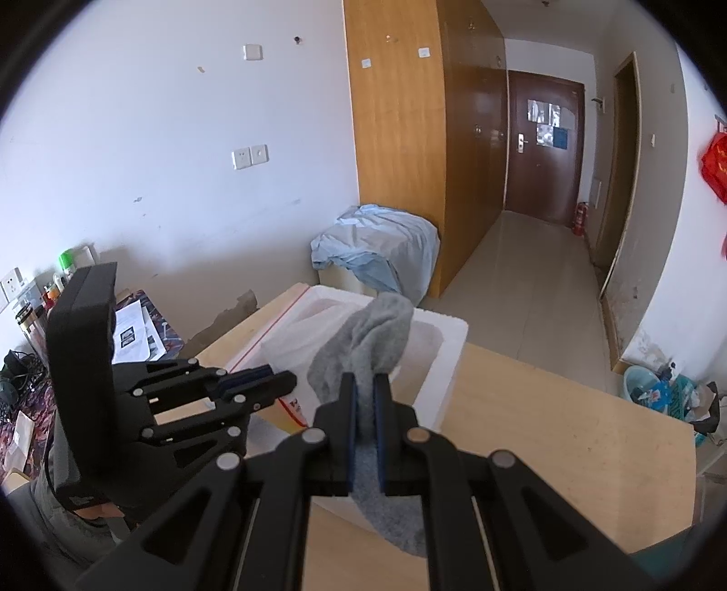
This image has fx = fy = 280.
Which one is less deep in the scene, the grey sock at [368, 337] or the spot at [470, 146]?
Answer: the grey sock at [368, 337]
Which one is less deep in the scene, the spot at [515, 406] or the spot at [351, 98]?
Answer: the spot at [515, 406]
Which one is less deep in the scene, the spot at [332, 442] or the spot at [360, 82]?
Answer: the spot at [332, 442]
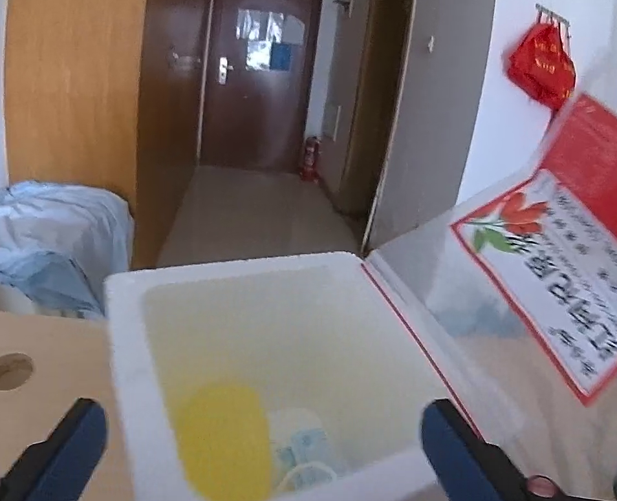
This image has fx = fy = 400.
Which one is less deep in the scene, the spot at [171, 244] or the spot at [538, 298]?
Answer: the spot at [538, 298]
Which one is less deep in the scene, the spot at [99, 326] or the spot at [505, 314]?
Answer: the spot at [505, 314]
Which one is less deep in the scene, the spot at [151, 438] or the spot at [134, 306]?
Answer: the spot at [151, 438]
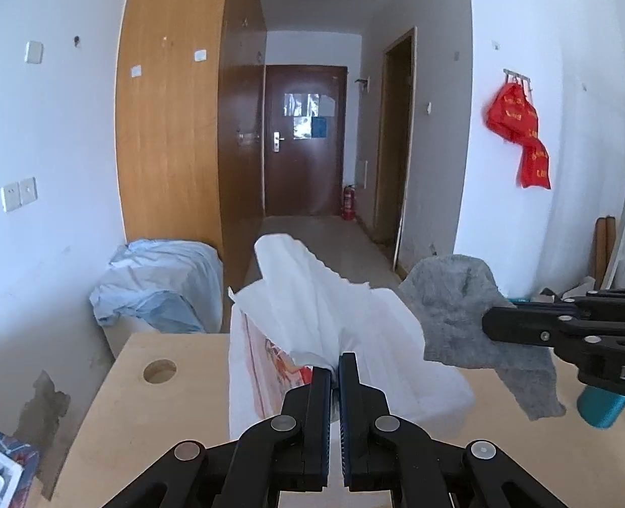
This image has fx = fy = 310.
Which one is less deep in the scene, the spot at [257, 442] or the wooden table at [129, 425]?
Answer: the spot at [257, 442]
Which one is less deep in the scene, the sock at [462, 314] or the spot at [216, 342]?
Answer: the sock at [462, 314]
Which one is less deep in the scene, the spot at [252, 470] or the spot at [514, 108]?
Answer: the spot at [252, 470]
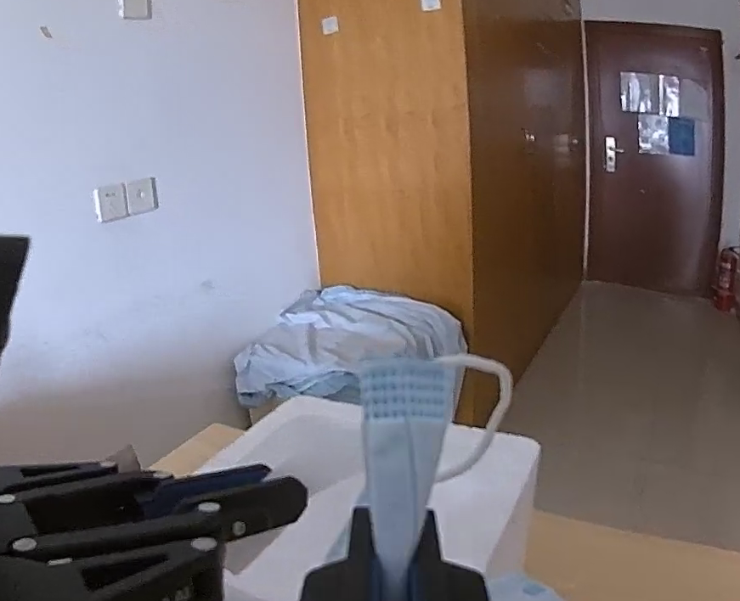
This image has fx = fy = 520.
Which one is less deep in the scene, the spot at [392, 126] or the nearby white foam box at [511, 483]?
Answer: the nearby white foam box at [511, 483]
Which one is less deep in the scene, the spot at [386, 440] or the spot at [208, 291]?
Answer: the spot at [386, 440]
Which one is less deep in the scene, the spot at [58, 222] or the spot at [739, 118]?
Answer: the spot at [58, 222]
